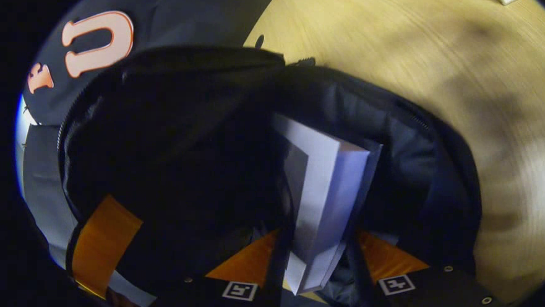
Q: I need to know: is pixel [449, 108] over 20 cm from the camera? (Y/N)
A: N
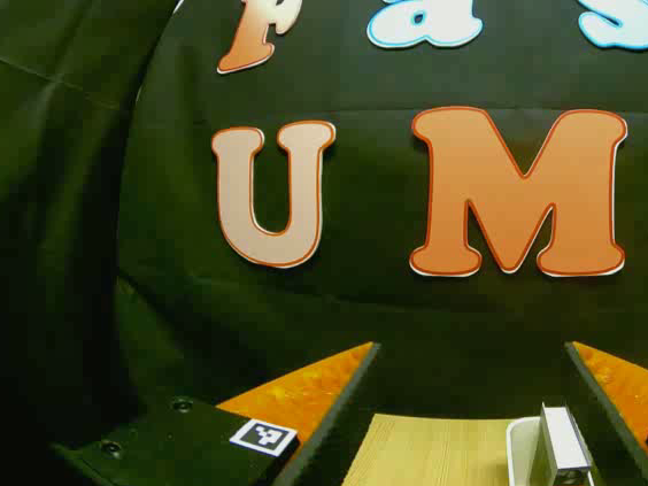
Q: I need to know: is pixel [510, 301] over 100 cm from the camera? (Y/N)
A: N
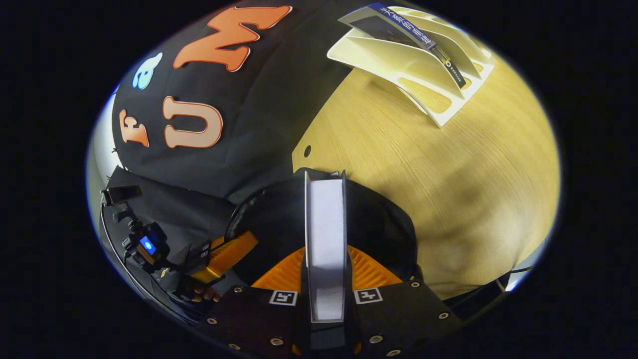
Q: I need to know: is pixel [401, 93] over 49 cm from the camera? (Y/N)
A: N
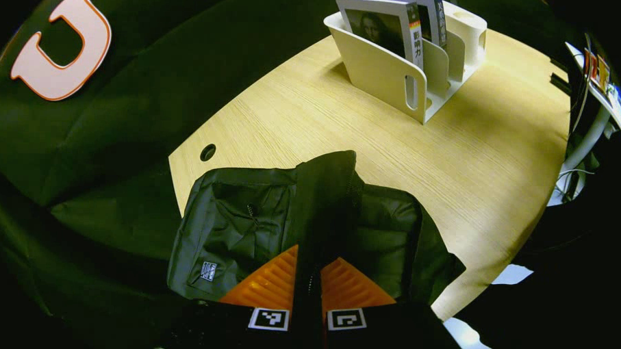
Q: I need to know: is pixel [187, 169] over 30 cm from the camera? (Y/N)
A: Y
